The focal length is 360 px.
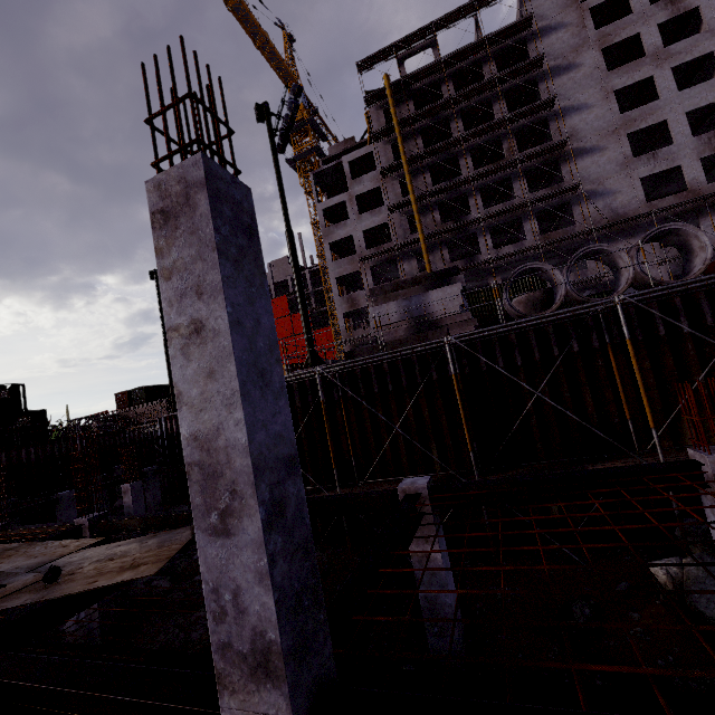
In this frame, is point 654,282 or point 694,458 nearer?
point 694,458

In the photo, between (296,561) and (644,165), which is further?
(644,165)

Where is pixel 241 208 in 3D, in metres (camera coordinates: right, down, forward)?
(-0.99, -1.28, 3.07)

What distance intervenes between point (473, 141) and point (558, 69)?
881 cm

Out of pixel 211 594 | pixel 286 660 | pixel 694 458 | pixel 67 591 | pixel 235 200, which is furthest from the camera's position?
pixel 694 458

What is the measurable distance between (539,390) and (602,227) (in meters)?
27.0

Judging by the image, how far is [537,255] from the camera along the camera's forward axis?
32000 millimetres

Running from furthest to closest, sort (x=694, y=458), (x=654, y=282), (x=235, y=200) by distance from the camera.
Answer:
(x=654, y=282) > (x=694, y=458) > (x=235, y=200)

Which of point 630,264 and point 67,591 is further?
point 630,264

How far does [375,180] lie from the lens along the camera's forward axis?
123 ft

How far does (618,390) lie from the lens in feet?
32.0

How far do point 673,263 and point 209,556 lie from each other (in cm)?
3803

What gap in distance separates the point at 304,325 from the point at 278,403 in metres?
11.2

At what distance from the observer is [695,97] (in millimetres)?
28375

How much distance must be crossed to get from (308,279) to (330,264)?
95.4ft

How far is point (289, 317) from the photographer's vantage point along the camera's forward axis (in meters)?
66.2

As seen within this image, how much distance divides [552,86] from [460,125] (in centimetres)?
809

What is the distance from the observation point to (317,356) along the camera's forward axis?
543 inches

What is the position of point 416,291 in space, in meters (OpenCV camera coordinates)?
(2.56, -2.91, 15.63)

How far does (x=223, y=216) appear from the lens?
281 cm

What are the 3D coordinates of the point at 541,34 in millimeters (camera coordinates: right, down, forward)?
(16675, -29346, 32438)

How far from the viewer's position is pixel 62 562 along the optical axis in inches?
277

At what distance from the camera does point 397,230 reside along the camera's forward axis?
120 feet
